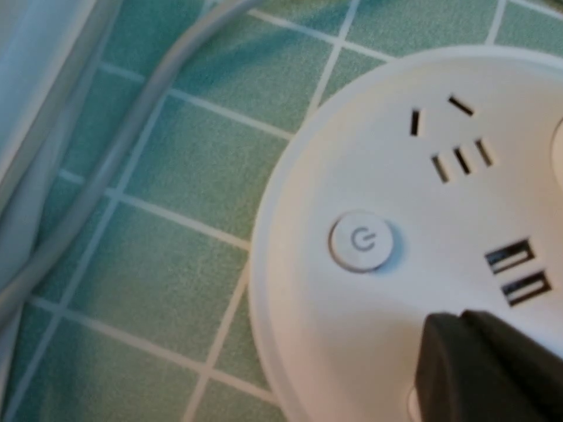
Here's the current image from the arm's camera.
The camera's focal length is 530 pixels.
pixel x=451, y=286 depth (from camera) ... 13.2 cm.
pixel x=203, y=61 rearward offset from pixel x=376, y=317 ... 4.8 cm.
pixel x=314, y=20 depth estimate ... 18.4 cm.
pixel x=133, y=315 observed depth ... 15.5 cm.
pixel x=121, y=255 distance from viewpoint ... 15.9 cm.
d(pixel x=203, y=61, pixel x=121, y=255) ... 7.0 cm.
Euclidean pixel x=133, y=315–pixel x=372, y=64 ... 11.2 cm.
pixel x=372, y=64 camera distance ... 18.1 cm.
